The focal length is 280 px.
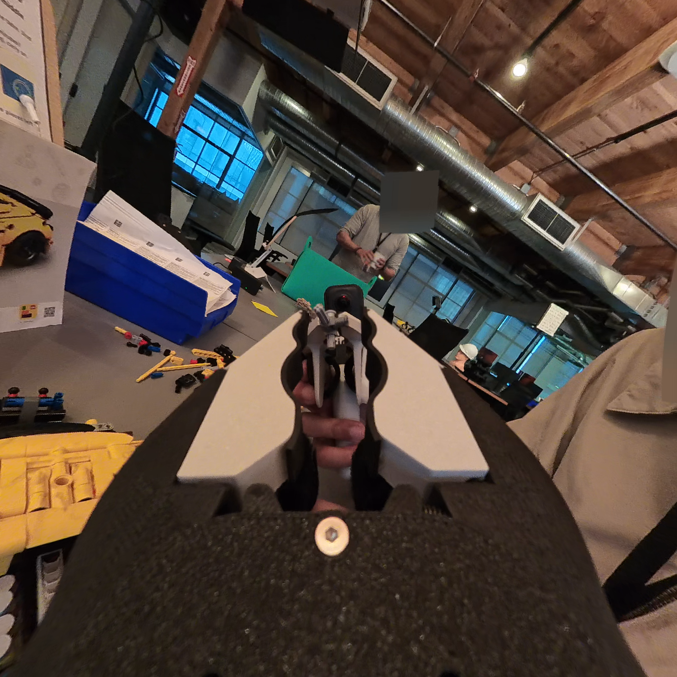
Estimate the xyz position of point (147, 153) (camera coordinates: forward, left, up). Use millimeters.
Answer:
(1184, 797, 772)

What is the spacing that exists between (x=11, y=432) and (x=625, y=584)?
1.453ft

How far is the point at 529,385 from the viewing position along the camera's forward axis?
4054 mm

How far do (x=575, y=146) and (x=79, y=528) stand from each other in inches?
174.03

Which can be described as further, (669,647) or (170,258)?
(170,258)

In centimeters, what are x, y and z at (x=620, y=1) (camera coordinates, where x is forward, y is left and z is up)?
(192.1, -190.9, 227.8)

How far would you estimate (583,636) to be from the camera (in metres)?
0.04

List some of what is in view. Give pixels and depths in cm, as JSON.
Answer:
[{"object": "table", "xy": [91, 363], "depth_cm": 31.3}, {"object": "blue bin", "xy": [146, 285], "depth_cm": 41.3}]

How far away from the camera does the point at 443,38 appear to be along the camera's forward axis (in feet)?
8.04

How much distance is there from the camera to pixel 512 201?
10.947 feet

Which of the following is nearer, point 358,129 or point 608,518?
point 608,518

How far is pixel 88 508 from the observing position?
0.13 metres

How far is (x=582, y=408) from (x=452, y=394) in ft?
1.25

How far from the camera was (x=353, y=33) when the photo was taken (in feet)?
10.58

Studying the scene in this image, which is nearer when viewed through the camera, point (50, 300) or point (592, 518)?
point (592, 518)

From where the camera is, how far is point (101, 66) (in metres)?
3.76

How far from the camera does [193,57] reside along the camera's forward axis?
3.33 m

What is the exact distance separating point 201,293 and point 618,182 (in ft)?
15.04
